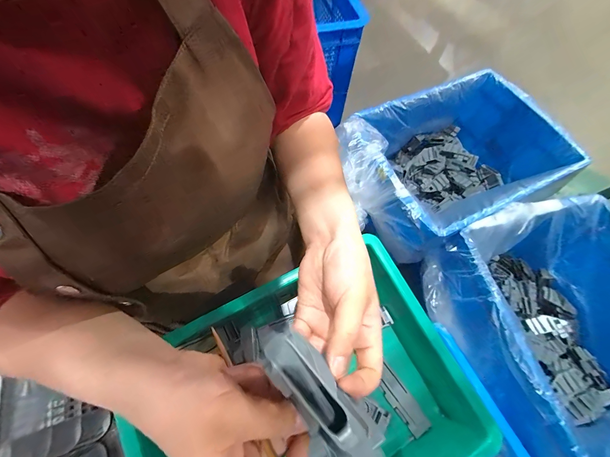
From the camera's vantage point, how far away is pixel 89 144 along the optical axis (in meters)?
0.169

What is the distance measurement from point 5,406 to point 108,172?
0.598m

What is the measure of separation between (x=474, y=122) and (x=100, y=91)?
1.116 metres

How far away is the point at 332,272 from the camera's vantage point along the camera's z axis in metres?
0.217

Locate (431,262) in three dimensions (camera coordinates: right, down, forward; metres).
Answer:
(0.333, 0.091, 0.689)

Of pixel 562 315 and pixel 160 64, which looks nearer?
pixel 160 64

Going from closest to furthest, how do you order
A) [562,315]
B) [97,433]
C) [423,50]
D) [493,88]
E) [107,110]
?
[107,110]
[97,433]
[562,315]
[493,88]
[423,50]

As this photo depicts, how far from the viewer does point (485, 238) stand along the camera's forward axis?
0.660 meters

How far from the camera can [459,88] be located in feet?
2.670

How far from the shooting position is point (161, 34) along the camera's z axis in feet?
0.514

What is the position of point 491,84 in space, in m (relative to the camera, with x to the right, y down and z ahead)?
(0.613, -0.472, 0.856)

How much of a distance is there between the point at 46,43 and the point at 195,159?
9.1 cm

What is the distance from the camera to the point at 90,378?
7.11 inches

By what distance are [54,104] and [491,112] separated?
110.4cm

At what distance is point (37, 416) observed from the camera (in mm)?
515

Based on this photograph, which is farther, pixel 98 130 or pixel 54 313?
pixel 54 313

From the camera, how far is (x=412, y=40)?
1.468 m

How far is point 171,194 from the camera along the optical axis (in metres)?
0.184

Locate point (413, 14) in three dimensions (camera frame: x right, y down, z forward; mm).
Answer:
(629, -1244, 1520)

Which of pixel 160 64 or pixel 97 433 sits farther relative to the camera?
pixel 97 433

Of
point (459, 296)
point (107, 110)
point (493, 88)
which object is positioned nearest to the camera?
point (107, 110)

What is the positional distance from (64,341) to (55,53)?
197mm

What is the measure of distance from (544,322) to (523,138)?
0.550m
